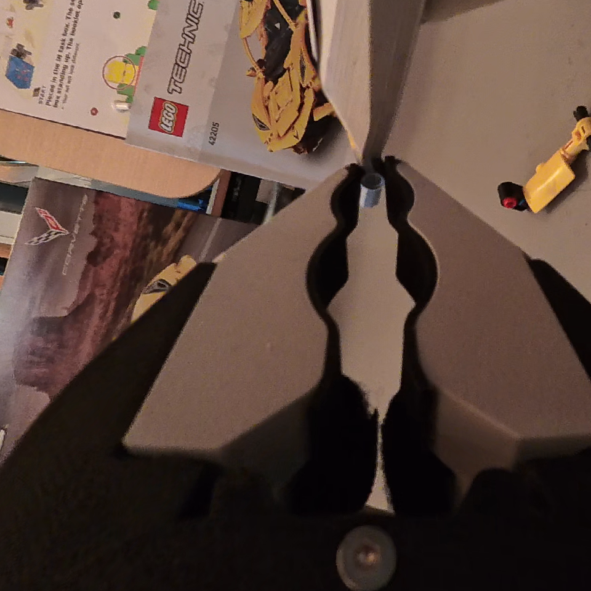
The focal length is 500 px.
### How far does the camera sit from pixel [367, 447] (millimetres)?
275 mm.

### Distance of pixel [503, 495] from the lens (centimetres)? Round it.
6 cm.

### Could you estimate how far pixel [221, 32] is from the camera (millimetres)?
372 mm.

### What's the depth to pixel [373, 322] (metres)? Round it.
0.34 m.

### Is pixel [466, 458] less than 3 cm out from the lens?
No.

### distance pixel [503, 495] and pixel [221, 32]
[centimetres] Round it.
40 cm.

